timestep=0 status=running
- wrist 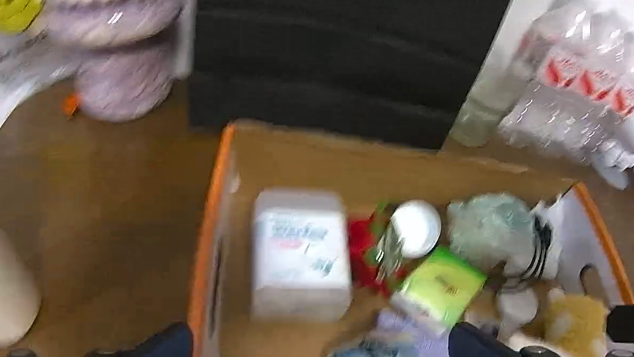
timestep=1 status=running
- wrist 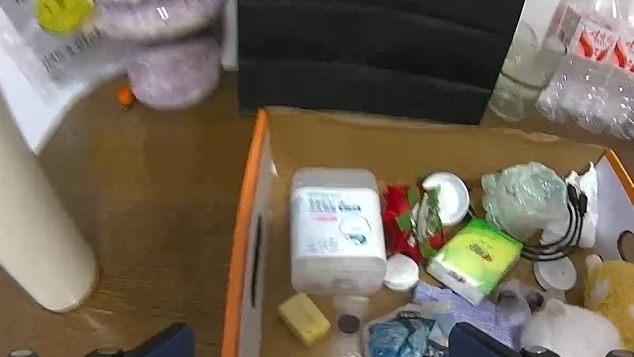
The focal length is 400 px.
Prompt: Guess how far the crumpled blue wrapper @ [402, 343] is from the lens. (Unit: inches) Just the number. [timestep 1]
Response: 9.2

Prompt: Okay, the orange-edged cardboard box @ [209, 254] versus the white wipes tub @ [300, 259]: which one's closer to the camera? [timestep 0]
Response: orange-edged cardboard box

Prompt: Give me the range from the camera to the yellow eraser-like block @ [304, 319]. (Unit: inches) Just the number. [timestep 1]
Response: 10.3

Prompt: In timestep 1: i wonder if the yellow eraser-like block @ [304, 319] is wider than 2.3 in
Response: no

